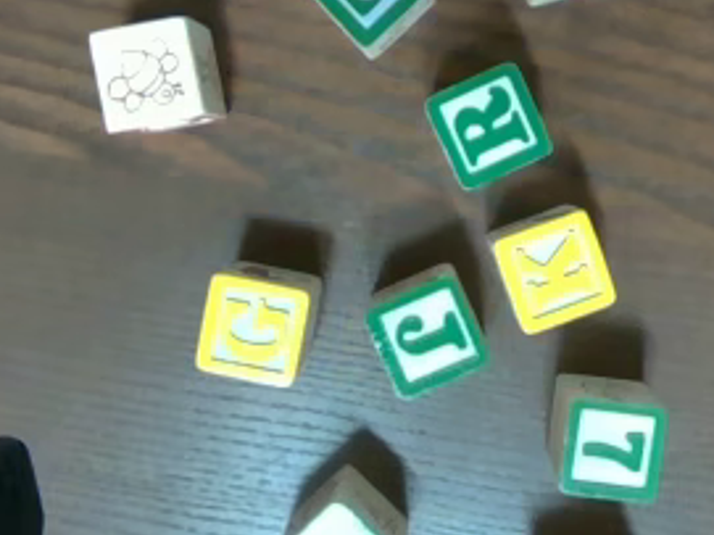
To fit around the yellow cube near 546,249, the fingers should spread 30 millimetres.
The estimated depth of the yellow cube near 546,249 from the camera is 256 millimetres.
